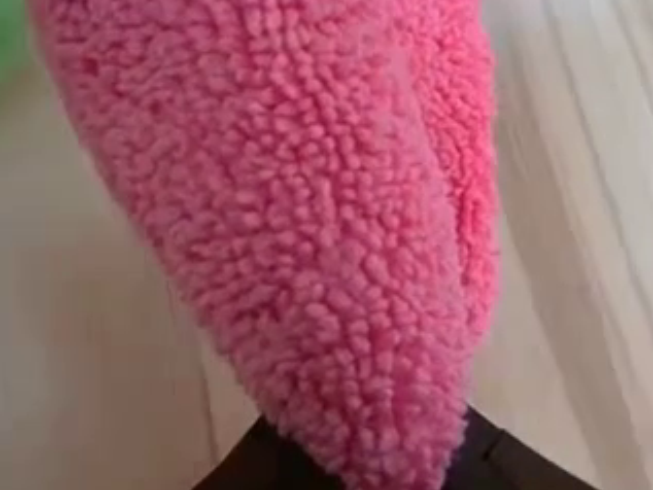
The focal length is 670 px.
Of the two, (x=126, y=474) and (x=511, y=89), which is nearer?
(x=126, y=474)

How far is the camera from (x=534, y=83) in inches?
9.97

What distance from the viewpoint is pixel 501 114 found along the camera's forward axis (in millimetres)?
242

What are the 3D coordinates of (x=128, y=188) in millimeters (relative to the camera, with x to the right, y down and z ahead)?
(-24, -7, 79)

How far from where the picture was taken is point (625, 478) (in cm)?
21.6

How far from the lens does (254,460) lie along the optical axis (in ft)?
0.22

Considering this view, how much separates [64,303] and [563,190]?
0.565 feet

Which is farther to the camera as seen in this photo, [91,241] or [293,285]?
[91,241]

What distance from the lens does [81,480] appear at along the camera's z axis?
155 mm

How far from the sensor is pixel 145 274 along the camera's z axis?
0.576 feet

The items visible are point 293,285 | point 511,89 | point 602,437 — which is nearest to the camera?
point 293,285

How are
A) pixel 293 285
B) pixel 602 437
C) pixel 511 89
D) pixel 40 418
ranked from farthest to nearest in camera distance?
1. pixel 511 89
2. pixel 602 437
3. pixel 40 418
4. pixel 293 285

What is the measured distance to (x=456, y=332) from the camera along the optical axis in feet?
0.25

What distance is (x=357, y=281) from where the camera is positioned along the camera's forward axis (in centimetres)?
7.4

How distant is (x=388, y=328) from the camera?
0.240 feet

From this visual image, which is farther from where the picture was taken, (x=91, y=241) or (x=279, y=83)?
(x=91, y=241)

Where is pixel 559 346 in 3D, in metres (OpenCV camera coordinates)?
(0.076, 0.034, 0.221)

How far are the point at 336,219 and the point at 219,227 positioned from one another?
13 millimetres

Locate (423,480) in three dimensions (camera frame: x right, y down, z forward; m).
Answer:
(0.011, 0.026, 0.073)

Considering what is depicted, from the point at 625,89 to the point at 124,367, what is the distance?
0.22 metres

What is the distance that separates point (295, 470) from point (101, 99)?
0.05 meters

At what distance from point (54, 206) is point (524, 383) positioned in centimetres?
14.9
